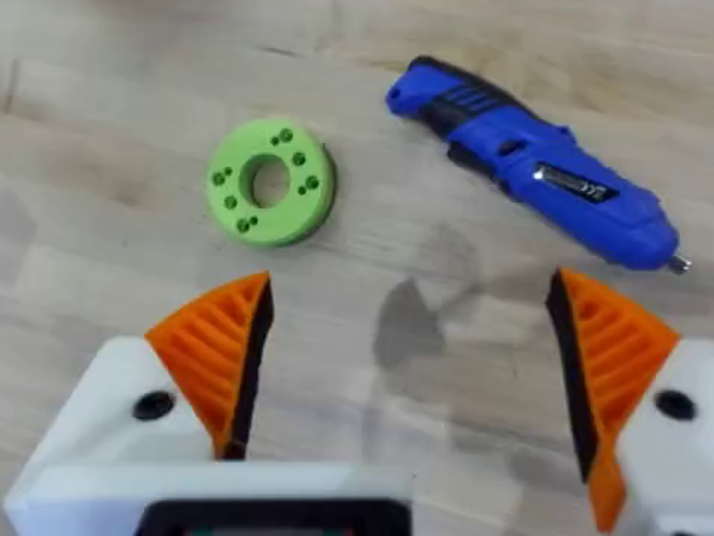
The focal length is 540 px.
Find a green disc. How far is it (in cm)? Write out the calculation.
Pixel: (267, 140)
Edges: (207, 181), (333, 181)
Span in pixels = 333 - 207 = 126 px
Physical span ≈ 9.2 cm
Depth = focal length · physical span / span in pixels = 540 · 9.2 / 126 = 39.4 cm
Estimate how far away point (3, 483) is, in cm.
42.0
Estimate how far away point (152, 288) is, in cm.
41.0
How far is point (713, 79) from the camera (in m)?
0.358
